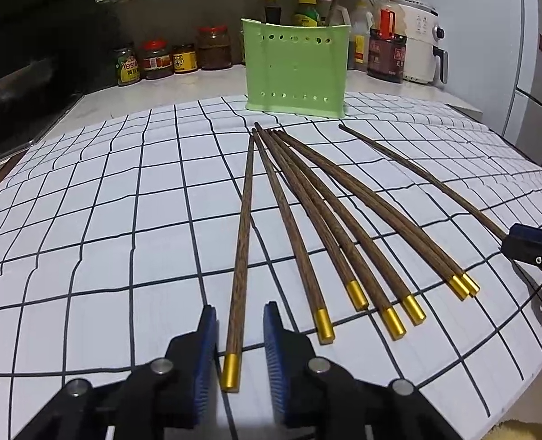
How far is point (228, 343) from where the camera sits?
0.11 metres

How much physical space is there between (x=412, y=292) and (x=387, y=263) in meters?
0.02

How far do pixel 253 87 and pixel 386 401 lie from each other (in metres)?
0.38

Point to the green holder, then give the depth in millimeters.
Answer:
(297, 68), 324 millimeters

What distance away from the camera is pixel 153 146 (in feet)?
0.89

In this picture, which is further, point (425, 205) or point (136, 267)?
point (425, 205)

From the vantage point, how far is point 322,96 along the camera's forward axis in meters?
0.34

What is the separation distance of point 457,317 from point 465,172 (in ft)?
0.71

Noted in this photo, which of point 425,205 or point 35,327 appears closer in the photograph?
point 35,327

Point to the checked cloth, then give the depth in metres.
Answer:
[59, 233], 0.166 metres

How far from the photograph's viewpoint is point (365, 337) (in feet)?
0.40

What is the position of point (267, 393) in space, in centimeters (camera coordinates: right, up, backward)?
(0.0, -7.1, -9.9)

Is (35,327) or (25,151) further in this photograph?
(25,151)

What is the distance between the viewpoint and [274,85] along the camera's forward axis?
344mm

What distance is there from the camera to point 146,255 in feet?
0.50

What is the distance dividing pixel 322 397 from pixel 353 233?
0.13 m

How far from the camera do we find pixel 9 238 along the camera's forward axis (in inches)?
6.28

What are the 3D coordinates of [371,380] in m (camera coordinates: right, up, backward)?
(0.047, -0.070, -0.103)

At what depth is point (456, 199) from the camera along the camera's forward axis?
0.22 metres
